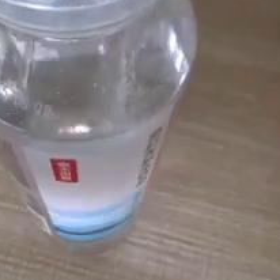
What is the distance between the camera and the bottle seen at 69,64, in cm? about 8.8 cm
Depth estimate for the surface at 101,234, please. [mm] about 180 mm
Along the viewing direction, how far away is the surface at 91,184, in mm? about 119 mm
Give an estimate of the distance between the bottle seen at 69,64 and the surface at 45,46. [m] about 0.006 m
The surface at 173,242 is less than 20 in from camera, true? yes
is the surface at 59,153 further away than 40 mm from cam yes
